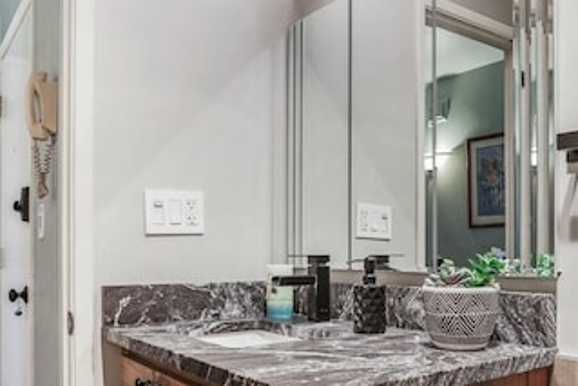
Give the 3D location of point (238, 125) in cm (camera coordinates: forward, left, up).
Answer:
(173, 13, 18)

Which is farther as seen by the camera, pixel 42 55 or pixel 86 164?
pixel 42 55

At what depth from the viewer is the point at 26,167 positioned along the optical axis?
8.59ft

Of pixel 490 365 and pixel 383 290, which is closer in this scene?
pixel 490 365

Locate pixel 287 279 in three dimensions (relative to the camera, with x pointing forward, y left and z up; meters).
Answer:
(1.52, 0.00, -0.23)

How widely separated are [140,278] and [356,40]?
0.84m

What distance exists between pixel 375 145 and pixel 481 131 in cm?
36

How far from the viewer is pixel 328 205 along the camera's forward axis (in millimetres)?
1657

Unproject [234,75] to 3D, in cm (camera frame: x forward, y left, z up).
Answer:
(174, 14, 32)

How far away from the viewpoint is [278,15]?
184 cm

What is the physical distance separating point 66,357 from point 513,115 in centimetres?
119

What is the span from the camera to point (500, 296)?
108 cm

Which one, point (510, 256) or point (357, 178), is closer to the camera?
point (510, 256)

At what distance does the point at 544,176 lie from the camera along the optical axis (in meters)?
1.06

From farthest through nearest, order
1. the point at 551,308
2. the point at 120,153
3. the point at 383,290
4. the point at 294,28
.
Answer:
the point at 294,28 > the point at 120,153 > the point at 383,290 > the point at 551,308

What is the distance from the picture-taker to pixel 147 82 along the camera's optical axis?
5.22ft

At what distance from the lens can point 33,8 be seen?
2.41m

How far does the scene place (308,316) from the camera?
1.60 m

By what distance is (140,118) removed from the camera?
5.14 ft

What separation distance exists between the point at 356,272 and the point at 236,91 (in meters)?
0.62

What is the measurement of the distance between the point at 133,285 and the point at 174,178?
0.97ft

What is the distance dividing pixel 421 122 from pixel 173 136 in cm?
65

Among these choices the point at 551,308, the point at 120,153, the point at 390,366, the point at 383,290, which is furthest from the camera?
the point at 120,153
